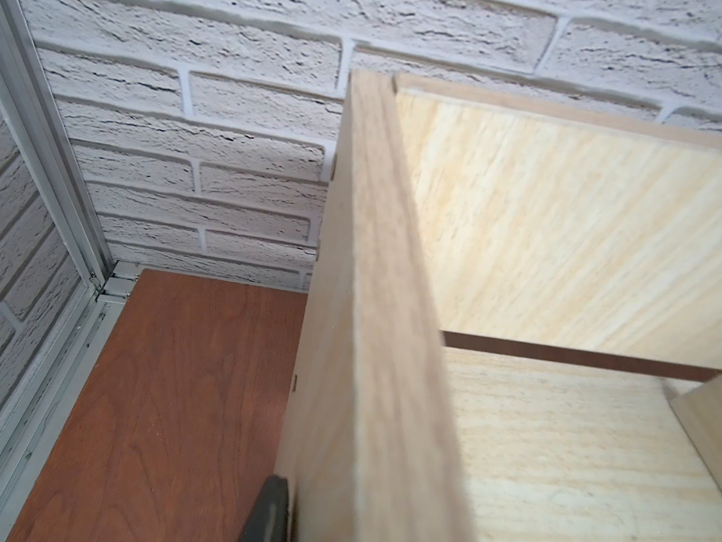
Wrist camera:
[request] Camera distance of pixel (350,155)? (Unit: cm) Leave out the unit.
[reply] 9.3
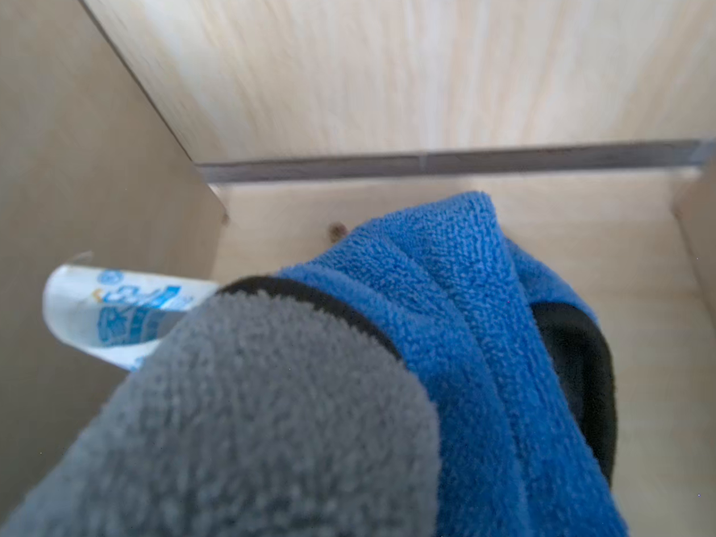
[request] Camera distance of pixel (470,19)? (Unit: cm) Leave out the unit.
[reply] 9.1
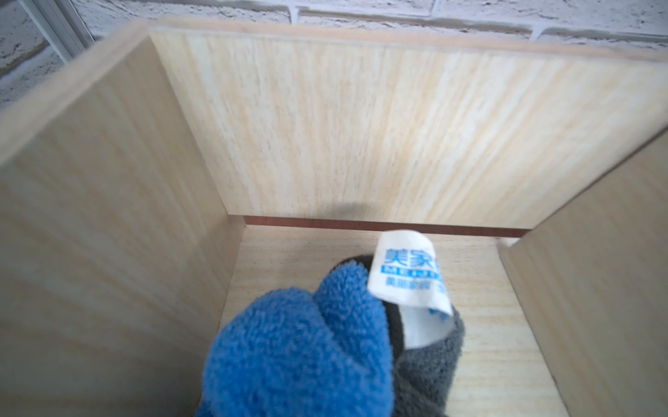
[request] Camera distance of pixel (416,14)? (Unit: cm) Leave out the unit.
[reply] 28.7
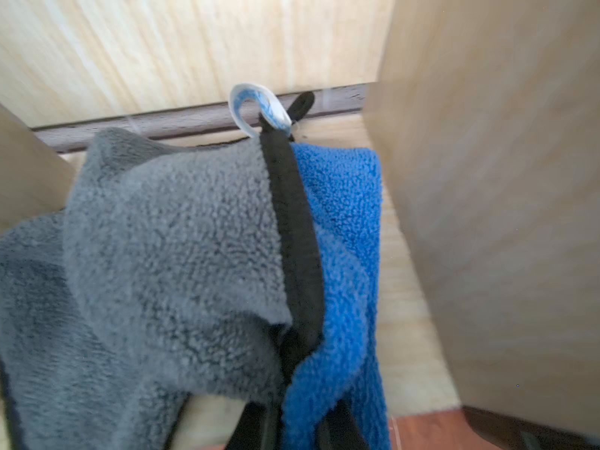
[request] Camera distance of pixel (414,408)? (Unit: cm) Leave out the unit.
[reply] 9.5
